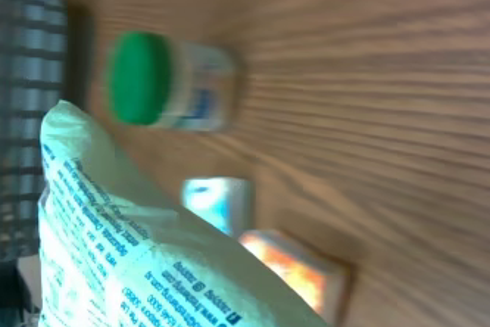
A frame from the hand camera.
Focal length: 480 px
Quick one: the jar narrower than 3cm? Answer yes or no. No.
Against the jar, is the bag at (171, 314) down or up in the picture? Down.
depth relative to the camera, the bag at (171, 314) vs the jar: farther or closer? Closer.
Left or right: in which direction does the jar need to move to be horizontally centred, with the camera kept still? Right.
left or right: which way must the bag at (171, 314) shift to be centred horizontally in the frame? Right.
